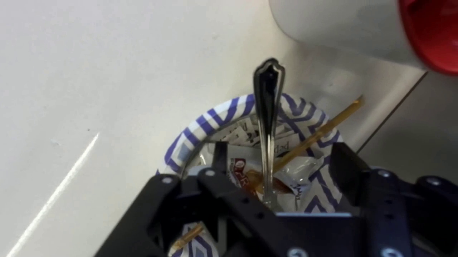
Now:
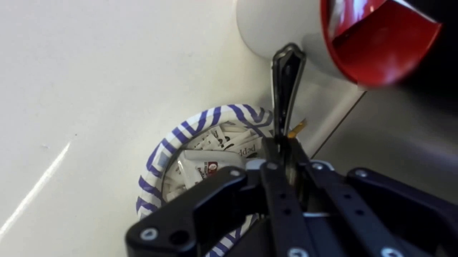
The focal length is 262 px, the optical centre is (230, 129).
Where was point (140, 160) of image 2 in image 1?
[158, 153]
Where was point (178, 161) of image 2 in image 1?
[200, 155]
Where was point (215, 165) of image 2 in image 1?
[243, 163]
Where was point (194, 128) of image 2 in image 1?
[222, 118]
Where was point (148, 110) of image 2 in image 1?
[169, 95]
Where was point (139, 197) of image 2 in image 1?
hidden
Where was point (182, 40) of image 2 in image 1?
[210, 15]
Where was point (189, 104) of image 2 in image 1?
[215, 91]
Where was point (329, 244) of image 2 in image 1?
on the gripper
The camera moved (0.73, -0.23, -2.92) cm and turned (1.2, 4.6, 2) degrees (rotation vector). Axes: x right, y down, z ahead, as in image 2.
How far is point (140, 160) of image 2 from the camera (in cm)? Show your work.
Same point in image 1: (158, 153)
Lens distortion: small
Corrected for the turn = (158, 153) rotated by (-1.2, -4.6, -2) degrees = (136, 162)
Disparity in x = 136 - 140 = -4 px, too small to triangulate
Estimated depth ≈ 21.5 cm
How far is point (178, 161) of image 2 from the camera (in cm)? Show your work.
Same point in image 1: (200, 155)
Lens distortion: small
Corrected for the turn = (200, 155) rotated by (-1.2, -4.6, -2) degrees = (179, 162)
Disparity in x = 179 - 178 = 1 px, too small to triangulate
Estimated depth ≈ 20.6 cm
